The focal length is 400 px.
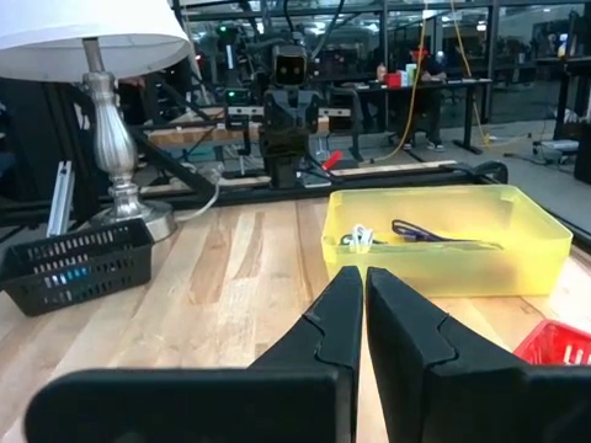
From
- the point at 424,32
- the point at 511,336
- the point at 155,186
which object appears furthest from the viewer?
the point at 424,32

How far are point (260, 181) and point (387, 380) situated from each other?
73.7cm

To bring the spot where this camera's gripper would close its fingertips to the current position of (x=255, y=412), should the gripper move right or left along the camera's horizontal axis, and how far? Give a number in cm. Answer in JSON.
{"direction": "left", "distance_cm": 2.4}

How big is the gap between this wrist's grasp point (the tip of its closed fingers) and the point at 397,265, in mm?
303

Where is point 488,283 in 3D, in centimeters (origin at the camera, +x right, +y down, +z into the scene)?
(19.6, 6.3, 39.2)

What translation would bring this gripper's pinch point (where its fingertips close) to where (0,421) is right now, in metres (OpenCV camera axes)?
(-0.240, 0.132, 0.212)

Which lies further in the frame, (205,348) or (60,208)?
(60,208)

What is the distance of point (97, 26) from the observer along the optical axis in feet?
1.491

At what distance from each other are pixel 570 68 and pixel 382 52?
1849 millimetres

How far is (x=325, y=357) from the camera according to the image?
61 millimetres

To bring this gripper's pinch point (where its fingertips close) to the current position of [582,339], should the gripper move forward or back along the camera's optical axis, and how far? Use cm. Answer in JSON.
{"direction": "forward", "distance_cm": 14.1}

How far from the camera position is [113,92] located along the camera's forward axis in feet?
1.919

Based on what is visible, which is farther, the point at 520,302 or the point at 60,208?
the point at 60,208

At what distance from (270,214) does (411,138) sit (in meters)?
4.172

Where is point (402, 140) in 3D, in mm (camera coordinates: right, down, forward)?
(1203, -909, 4431)

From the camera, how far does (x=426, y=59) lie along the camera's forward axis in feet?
13.741

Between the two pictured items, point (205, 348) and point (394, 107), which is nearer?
point (205, 348)

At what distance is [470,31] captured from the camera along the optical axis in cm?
418.5

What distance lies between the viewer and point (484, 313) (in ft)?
1.238

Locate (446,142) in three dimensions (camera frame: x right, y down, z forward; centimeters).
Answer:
(183.3, -96.6, 472.0)

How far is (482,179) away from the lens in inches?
28.58

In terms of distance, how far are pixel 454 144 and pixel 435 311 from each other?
5.007 metres

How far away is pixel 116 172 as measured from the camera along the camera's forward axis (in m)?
0.605

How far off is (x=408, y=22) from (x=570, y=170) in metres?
2.241

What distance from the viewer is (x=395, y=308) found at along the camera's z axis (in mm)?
79

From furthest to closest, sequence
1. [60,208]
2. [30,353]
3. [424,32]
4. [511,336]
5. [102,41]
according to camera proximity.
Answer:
[424,32]
[60,208]
[102,41]
[30,353]
[511,336]

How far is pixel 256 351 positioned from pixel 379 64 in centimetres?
444.5
